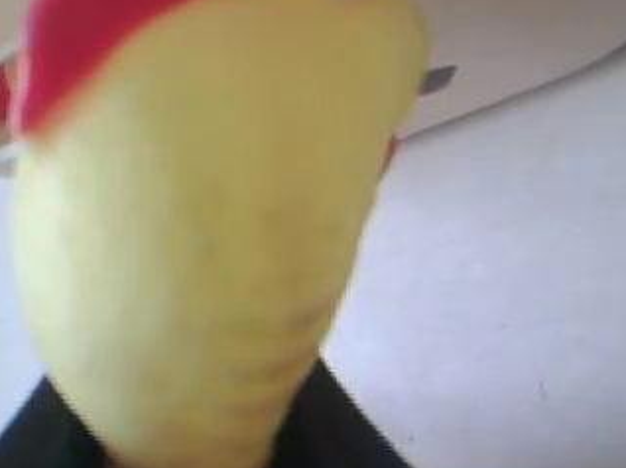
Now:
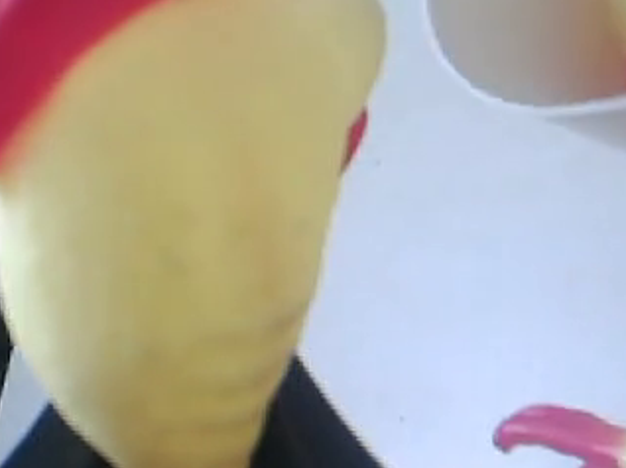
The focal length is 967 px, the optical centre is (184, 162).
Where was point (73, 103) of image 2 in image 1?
moved
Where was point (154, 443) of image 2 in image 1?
moved
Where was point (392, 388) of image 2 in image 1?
out of view
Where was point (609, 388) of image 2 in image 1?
hidden
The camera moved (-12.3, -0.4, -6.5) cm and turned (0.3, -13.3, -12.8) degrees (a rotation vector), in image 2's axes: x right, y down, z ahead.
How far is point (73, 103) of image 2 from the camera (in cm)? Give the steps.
Same point in image 1: it moved, so can't triangulate
Depth by eye ≈ 8.4 cm
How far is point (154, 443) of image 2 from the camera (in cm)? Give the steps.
Same point in image 1: it moved, so can't triangulate
Depth by eye ≈ 8.7 cm
